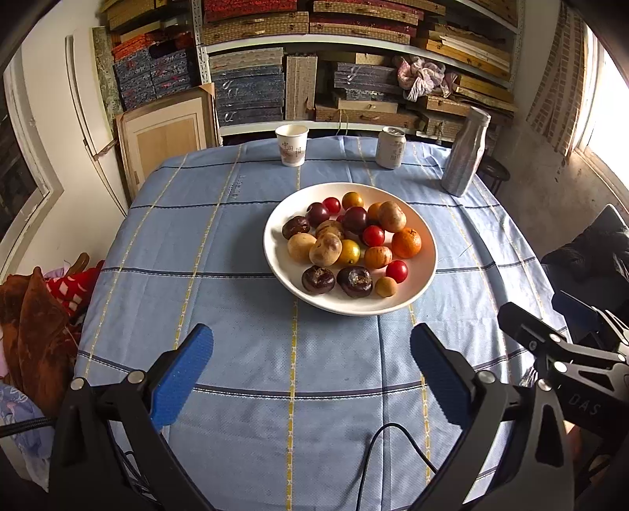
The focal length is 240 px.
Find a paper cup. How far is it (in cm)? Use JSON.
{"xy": [291, 135], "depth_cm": 45.4}
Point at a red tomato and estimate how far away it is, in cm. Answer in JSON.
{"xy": [396, 270], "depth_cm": 30.5}
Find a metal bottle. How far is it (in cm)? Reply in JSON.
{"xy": [468, 149], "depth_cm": 39.0}
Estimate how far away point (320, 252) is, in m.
0.295
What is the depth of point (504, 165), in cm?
122.2
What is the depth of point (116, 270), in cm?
32.6
